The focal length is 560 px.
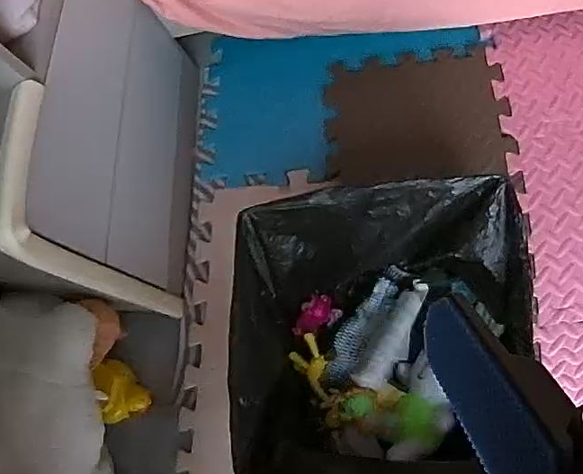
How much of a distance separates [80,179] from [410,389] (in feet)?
1.648

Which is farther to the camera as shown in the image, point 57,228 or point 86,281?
point 86,281

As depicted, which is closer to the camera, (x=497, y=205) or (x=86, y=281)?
(x=497, y=205)

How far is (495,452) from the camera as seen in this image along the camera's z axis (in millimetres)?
88

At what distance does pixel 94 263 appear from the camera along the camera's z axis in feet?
2.184

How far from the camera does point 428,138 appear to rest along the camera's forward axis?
86.7 cm

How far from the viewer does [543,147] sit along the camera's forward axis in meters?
0.805

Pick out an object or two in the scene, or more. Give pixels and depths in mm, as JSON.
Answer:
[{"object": "white plush", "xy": [16, 397], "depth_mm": 693}]

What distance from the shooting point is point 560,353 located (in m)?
0.718

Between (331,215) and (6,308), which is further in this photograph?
(6,308)

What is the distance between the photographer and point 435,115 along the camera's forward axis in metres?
0.875

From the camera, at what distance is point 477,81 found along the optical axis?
86.7cm

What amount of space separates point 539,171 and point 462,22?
0.274 metres

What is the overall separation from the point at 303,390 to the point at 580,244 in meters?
0.455

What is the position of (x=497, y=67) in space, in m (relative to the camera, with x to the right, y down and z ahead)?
(0.357, -0.269, 0.861)

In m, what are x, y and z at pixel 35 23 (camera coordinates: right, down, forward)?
(-0.311, -0.258, 0.589)

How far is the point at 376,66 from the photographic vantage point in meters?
0.930

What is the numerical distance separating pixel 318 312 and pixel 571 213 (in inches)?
16.18
